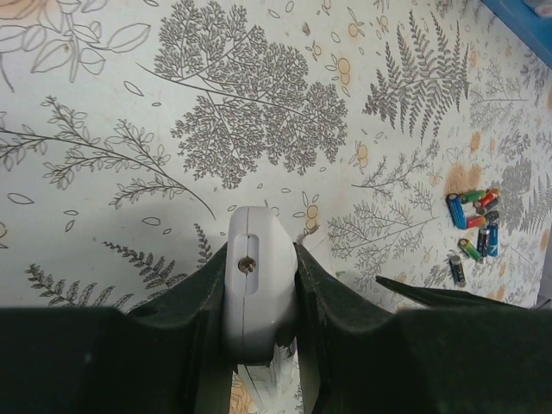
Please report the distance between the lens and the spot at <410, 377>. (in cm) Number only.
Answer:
3.3
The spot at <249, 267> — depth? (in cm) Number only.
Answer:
9.6
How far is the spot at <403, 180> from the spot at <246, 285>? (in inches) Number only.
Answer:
8.8
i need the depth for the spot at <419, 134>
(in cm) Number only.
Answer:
28.1
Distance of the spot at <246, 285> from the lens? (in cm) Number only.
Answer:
9.3
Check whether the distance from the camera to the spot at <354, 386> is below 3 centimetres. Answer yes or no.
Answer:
No.
